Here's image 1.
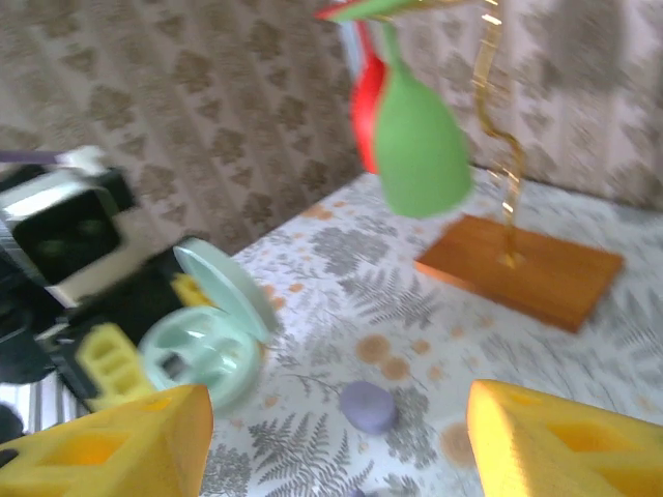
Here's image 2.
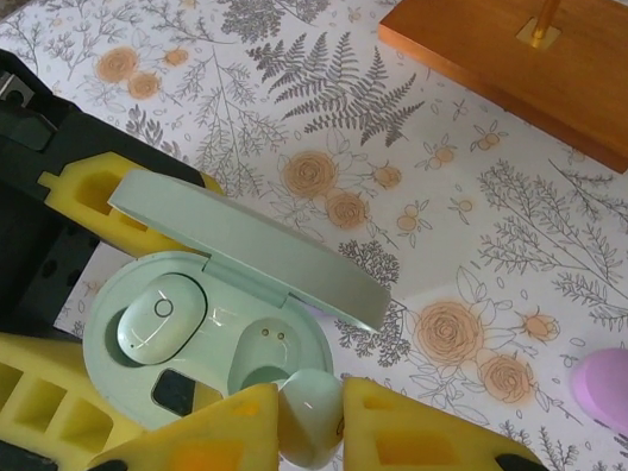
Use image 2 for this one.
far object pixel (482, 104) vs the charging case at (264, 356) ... Pixel (482, 104).
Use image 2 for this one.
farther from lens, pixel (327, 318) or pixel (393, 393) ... Pixel (327, 318).
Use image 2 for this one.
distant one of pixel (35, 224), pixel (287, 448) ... Pixel (35, 224).
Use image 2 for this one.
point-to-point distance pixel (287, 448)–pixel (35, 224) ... 10.7 cm.
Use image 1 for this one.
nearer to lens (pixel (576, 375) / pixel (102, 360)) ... Pixel (102, 360).
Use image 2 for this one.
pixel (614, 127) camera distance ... 31.4 cm.
